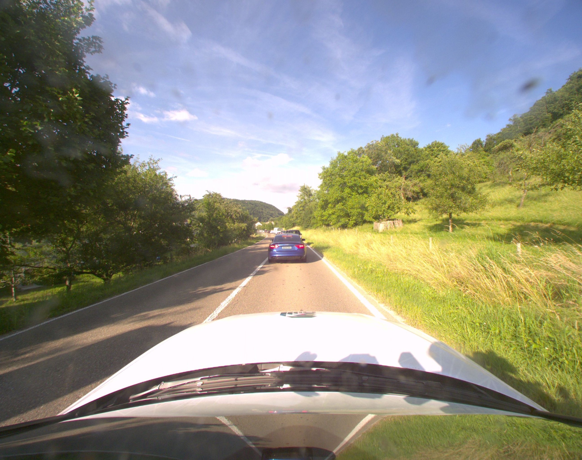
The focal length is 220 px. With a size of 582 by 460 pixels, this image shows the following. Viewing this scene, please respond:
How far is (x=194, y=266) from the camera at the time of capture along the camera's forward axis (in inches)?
385

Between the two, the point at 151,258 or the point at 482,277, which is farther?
the point at 151,258

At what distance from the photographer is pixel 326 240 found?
73.7 ft

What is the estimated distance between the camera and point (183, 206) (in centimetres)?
1300

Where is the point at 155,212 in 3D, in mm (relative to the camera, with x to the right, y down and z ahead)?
(-5971, -685, 9307)

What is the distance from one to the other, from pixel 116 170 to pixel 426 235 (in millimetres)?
17702

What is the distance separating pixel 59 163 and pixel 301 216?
2265 inches

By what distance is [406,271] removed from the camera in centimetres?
647

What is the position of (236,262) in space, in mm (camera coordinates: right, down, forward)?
(-2861, 1616, 10560)

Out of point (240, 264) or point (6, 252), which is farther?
point (240, 264)

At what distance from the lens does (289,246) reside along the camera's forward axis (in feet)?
31.7

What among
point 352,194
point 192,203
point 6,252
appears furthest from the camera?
point 352,194

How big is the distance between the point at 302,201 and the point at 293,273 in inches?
2352

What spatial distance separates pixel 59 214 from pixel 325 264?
8.59 meters

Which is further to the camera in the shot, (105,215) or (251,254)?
(251,254)

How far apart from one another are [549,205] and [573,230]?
304 inches

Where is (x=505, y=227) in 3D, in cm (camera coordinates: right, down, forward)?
(1351, -9, 1401)

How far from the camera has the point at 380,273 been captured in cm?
664

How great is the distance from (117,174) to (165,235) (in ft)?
21.4

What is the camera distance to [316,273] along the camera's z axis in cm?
744

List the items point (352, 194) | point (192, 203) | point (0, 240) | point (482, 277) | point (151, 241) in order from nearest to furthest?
1. point (0, 240)
2. point (482, 277)
3. point (151, 241)
4. point (192, 203)
5. point (352, 194)

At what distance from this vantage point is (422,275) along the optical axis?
592 cm

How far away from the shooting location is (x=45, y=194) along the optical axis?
545cm
